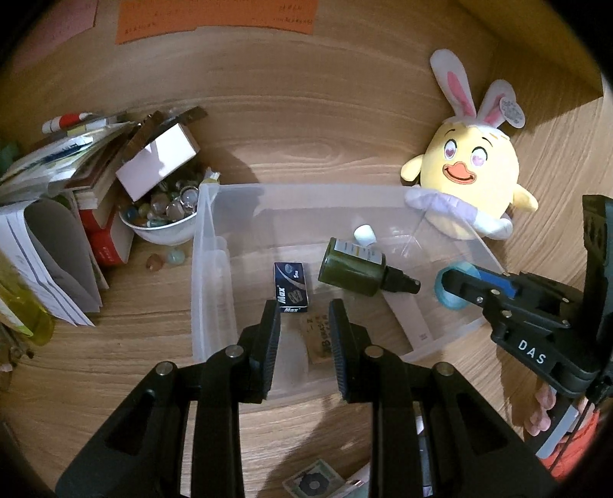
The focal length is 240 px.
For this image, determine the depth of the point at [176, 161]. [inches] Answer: 6.6 in
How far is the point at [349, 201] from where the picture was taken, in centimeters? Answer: 22.3 cm
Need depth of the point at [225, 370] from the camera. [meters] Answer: 0.064 m
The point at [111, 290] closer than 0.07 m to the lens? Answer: nope
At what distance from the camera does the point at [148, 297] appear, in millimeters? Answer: 178 mm
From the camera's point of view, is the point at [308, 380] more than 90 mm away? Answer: yep
